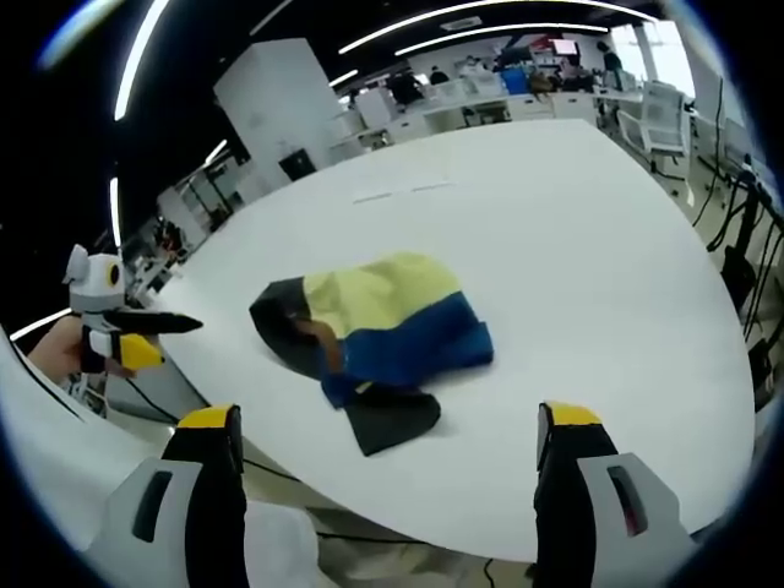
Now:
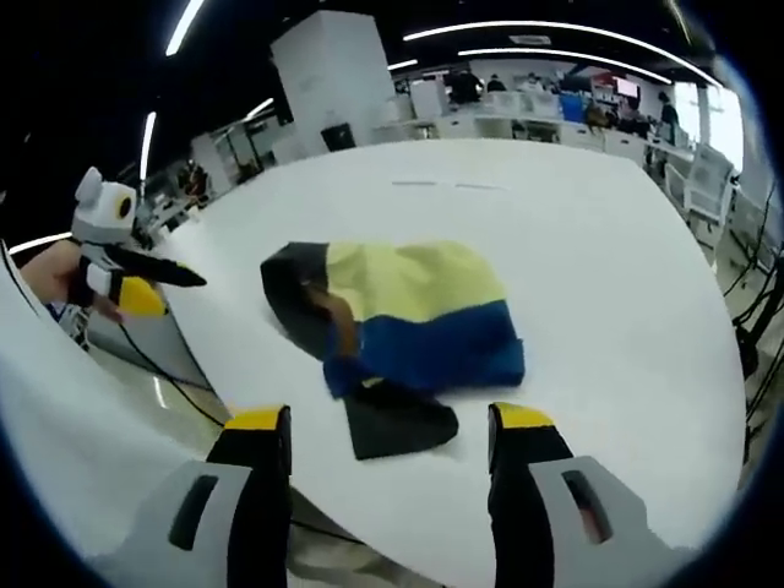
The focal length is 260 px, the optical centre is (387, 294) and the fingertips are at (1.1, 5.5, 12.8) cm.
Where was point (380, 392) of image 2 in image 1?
[372, 395]
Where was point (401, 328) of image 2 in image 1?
[376, 337]
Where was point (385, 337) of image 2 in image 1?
[365, 347]
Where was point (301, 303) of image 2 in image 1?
[291, 333]
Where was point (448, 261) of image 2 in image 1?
[405, 270]
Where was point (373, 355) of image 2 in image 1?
[358, 365]
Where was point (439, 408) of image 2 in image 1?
[422, 397]
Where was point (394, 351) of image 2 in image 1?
[374, 357]
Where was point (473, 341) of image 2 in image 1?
[439, 333]
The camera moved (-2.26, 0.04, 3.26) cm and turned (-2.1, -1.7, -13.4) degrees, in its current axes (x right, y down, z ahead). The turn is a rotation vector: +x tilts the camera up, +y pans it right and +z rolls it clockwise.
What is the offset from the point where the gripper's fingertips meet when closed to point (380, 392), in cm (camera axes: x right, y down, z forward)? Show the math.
Match in image 1: (372, 395)
Lens distortion: too large to triangulate
Depth: about 20.4 cm
Right of the camera: about -0.6 cm
Down from the camera: about 8.1 cm
Offset = (right, down, depth) - fingertips = (-0.6, 8.1, 20.4) - (1.1, 5.5, 12.8) = (-1.7, 2.6, 7.6) cm
Would the fingertips close on that exact spot? no
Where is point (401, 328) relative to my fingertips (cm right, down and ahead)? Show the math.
Match in image 1: (376, 337)
Lens distortion: small
Corrected for the turn = (376, 337) rotated by (2.1, 1.7, 13.4) degrees = (375, 325)
Disparity in x = 375 - 401 = -26 px
Pixels from centre = 375 - 387 = -12 px
Depth = (focal length * move right - pixels from centre * move ahead) / disparity = (260 * (-2.26) - (-12) * 3.26) / (-26) = (-587.6 - (-39.12)) / (-26) = -548.48 / (-26) = 21.1 cm
Right of the camera = (x - centre x) * depth / focal length = (401 - 387) * 21.1 / 260 = 1.1 cm
Down from the camera = (y - centre y) * depth / focal length = (328 - 294) * 21.1 / 260 = 2.8 cm
Offset = (right, down, depth) - fingertips = (1.1, 2.8, 21.1) - (1.1, 5.5, 12.8) = (0.0, -2.7, 8.3) cm
Would the fingertips close on that exact spot? no
